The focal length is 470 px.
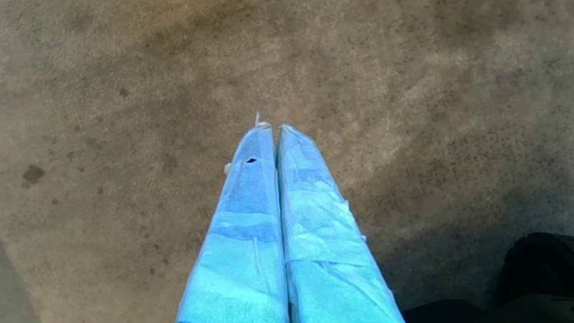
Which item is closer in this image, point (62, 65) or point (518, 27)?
point (62, 65)

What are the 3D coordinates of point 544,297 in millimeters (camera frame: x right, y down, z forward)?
(188, 101, 369)

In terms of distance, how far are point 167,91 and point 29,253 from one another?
0.252 metres

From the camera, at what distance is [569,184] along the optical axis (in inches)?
21.58

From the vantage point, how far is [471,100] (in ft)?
1.687

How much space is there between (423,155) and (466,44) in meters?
0.121

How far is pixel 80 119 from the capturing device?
475mm

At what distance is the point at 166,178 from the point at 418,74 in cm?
28.9

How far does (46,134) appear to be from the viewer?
475 mm

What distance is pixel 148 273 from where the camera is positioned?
525 millimetres

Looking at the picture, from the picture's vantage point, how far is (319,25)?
0.480 m

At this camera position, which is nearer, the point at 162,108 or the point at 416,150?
the point at 162,108

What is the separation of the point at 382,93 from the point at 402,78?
2.6 centimetres

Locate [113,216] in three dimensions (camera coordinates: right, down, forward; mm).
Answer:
(-198, 63, 505)

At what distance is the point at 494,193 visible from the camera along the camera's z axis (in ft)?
1.780

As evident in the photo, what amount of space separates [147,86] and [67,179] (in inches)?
5.46

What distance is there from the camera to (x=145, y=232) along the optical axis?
513mm

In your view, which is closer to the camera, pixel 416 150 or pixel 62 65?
pixel 62 65

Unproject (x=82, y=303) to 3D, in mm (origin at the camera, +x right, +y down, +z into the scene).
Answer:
(-245, 170, 525)

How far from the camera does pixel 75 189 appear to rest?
49.3 cm

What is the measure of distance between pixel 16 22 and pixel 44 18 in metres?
0.029
